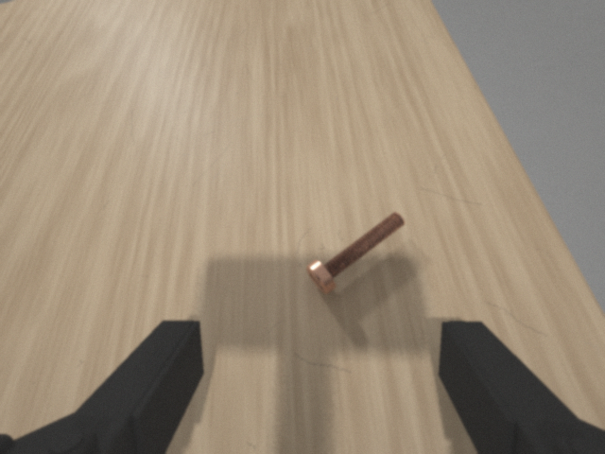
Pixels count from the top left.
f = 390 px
Which one's nearer, pixel (242, 31) or pixel (321, 398)? -> pixel (321, 398)
Please determine how far apart pixel (242, 31) and the bolt at pixel (353, 253) are. Answer in cm. A rough figure will do. Number only. -> 18
Tell me which of pixel (132, 8) and pixel (505, 218) is more distant from the lens. -> pixel (132, 8)
Which object has the greater depth, pixel (567, 74) or the bolt at pixel (353, 253)? -> pixel (567, 74)
From the camera's viewpoint, is pixel (435, 142) closer in than pixel (330, 311)? -> No
What is the true 3D distance from pixel (505, 218) to pixel (435, 142), in cm? A rough figure will do. Number only. -> 4
